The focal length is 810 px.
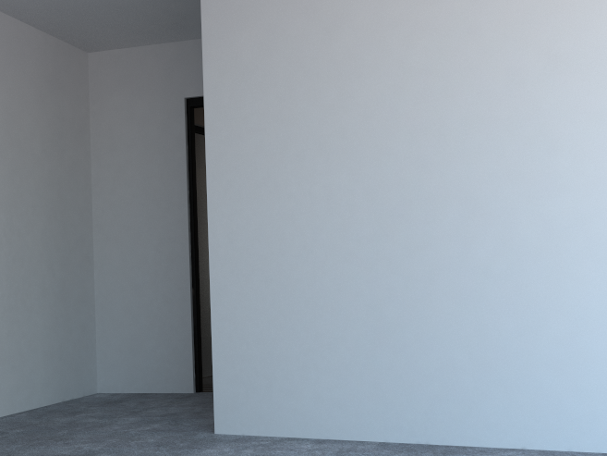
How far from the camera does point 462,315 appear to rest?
351 cm

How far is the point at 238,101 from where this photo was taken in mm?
4085

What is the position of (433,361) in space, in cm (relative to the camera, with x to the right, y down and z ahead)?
(58, 59, 356)

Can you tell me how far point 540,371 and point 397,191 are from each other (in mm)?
1009

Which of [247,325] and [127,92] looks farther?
[127,92]

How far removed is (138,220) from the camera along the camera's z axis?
5.93 meters

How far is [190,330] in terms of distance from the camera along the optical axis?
227 inches

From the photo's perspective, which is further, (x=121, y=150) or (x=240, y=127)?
(x=121, y=150)

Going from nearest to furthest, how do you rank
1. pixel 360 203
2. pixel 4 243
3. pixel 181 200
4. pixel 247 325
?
pixel 360 203 → pixel 247 325 → pixel 4 243 → pixel 181 200

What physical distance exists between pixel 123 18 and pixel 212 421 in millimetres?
2677

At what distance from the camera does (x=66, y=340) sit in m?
5.63

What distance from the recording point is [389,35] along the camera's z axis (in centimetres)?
373

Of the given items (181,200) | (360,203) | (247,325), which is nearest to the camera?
(360,203)

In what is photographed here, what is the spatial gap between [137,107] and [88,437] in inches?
106

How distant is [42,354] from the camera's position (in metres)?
5.37

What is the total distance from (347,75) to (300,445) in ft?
5.64

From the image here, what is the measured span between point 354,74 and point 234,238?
39.0 inches

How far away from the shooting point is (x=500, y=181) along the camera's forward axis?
346cm

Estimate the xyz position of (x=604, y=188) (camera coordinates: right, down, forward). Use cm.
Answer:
(123, -16, 327)

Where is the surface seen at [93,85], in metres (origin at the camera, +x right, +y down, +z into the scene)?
(-1.54, -1.04, 6.11)

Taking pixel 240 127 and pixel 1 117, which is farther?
pixel 1 117

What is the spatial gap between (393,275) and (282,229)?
61cm

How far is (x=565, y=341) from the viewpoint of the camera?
10.8 ft
